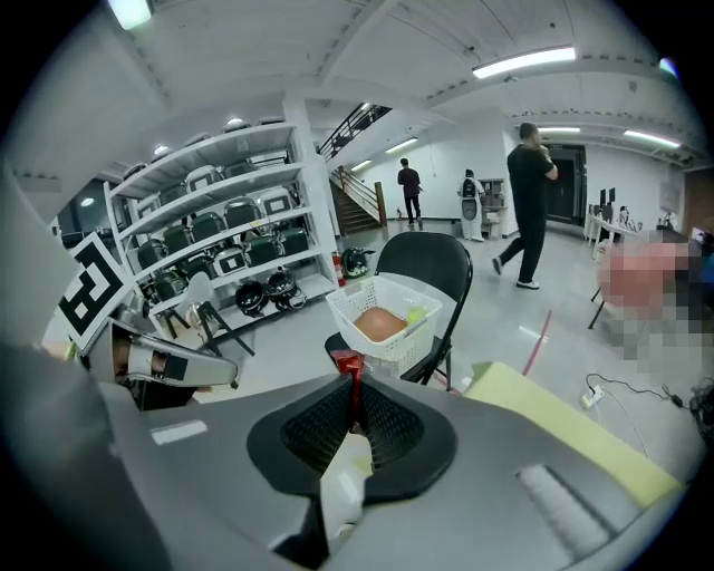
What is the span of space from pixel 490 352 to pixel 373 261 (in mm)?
2094

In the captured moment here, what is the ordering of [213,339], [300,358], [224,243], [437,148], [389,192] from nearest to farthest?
[213,339] < [300,358] < [224,243] < [437,148] < [389,192]

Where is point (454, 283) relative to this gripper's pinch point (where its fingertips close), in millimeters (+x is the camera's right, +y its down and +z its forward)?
(309, -77, 376)

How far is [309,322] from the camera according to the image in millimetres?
1592

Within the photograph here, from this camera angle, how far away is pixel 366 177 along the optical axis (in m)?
5.754

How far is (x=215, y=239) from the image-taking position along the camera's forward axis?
1.145 m

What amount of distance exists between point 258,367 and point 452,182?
5.075 metres

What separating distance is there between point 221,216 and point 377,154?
577.5 cm

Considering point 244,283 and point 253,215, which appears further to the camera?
point 244,283

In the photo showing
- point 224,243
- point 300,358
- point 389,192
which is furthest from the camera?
point 389,192

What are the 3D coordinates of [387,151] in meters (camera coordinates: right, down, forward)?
(0.924, -4.296, 4.245)

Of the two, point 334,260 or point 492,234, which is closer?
point 334,260

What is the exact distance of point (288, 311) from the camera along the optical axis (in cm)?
184.0

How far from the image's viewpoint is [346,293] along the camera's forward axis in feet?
2.237

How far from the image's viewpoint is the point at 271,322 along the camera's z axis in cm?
169.5

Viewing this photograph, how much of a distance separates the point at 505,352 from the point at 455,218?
158.57 inches

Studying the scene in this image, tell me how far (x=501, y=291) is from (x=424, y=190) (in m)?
4.051

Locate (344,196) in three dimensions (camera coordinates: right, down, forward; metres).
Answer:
(-0.435, -3.118, 5.118)

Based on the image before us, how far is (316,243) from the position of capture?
1.990 metres

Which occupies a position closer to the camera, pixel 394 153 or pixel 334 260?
pixel 334 260

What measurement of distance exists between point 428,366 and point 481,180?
4.186m

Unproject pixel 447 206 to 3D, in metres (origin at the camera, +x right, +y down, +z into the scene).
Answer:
(2.357, -2.210, 3.826)

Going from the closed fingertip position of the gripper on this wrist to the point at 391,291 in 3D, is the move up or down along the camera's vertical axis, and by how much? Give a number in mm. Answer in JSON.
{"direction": "up", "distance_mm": 53}

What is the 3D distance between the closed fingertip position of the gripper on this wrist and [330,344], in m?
0.636

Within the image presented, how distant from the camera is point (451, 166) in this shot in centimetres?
324.1

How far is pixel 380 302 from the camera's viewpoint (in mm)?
753

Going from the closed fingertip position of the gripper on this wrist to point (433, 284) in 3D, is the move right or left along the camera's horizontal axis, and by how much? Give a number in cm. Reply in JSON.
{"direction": "right", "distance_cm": 27.2}
